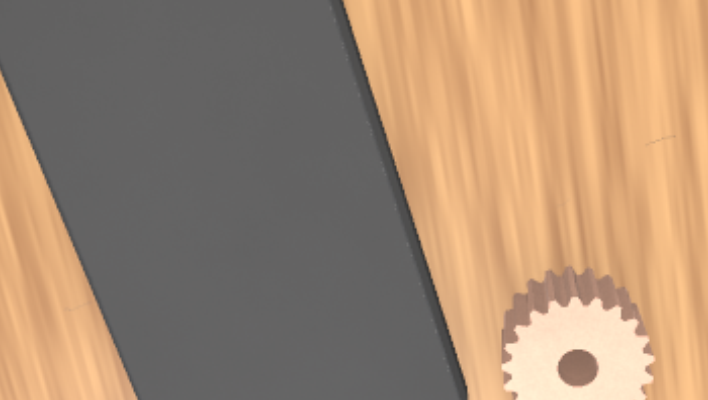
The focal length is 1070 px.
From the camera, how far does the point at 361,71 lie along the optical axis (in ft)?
0.780

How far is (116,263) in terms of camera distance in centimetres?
25.5

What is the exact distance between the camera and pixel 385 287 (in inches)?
9.79

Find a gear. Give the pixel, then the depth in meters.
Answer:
(579, 374), 0.241 meters

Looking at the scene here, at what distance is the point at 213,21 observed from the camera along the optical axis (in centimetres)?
23.8

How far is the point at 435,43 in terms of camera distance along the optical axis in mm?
241

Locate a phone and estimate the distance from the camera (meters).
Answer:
(207, 130), 0.244 meters

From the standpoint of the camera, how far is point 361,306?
0.251m

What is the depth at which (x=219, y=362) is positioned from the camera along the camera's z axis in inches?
10.19

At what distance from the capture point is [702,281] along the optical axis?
24.7 cm
